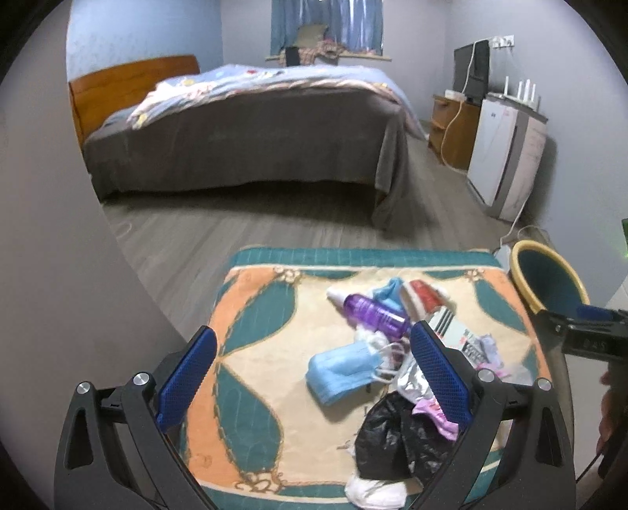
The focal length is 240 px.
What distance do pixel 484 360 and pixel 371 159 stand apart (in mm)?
696

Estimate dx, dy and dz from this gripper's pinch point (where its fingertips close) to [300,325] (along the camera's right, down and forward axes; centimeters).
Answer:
(-1.9, 5.5, 19.0)

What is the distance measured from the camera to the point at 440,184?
1.206m

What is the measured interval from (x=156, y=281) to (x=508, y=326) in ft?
3.065

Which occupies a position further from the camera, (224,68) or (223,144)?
(224,68)

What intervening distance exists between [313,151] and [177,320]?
700 millimetres

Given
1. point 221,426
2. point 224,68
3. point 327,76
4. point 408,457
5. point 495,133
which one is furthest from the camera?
point 224,68

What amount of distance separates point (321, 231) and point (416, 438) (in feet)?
2.448

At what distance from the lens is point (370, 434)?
0.189m

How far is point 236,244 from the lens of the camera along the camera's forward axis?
2.661 ft

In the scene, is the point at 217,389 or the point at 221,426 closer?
the point at 221,426

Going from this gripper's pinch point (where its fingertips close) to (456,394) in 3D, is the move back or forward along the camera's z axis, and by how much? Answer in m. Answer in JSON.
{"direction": "back", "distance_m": 0.068}

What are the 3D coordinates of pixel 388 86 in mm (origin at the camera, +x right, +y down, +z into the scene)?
(253, -588, 644)

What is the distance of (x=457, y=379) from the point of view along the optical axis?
6.5 cm

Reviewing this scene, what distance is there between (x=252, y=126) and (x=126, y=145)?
2.652 feet

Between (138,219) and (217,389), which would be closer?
(217,389)

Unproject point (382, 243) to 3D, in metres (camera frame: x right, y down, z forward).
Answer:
(0.235, -0.053, 0.810)

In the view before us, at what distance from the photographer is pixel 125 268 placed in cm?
22.1

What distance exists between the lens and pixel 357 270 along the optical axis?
1.259 feet

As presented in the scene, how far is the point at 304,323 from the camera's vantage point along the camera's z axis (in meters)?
0.323

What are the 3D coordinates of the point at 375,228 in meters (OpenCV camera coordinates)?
(0.225, -0.112, 0.873)

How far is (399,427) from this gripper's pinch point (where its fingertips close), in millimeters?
169

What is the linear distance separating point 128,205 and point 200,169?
0.609 m

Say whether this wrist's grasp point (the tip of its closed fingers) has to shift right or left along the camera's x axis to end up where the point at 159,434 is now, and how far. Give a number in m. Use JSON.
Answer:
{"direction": "left", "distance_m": 0.041}

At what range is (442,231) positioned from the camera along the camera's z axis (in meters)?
0.871

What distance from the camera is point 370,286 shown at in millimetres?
363

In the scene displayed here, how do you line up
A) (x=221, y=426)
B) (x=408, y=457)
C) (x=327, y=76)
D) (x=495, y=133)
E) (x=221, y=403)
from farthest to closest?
(x=495, y=133) > (x=327, y=76) > (x=221, y=403) > (x=221, y=426) > (x=408, y=457)
